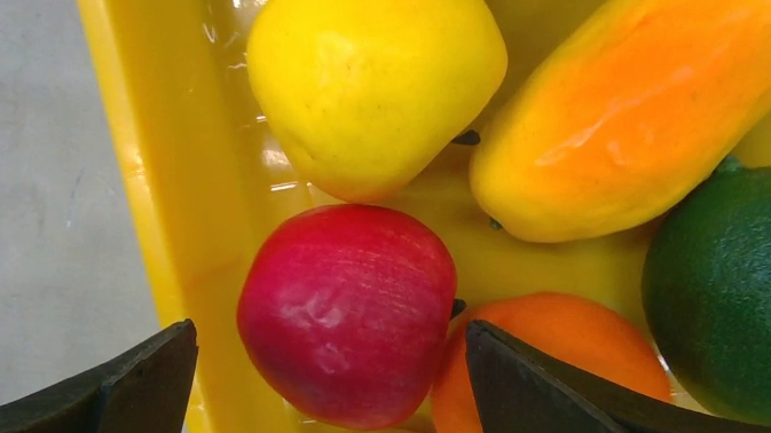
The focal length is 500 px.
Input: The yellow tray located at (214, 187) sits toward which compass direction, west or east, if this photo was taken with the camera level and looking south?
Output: east
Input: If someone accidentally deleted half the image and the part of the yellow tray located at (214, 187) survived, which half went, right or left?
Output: right
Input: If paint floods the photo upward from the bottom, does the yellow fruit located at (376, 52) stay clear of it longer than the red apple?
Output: yes
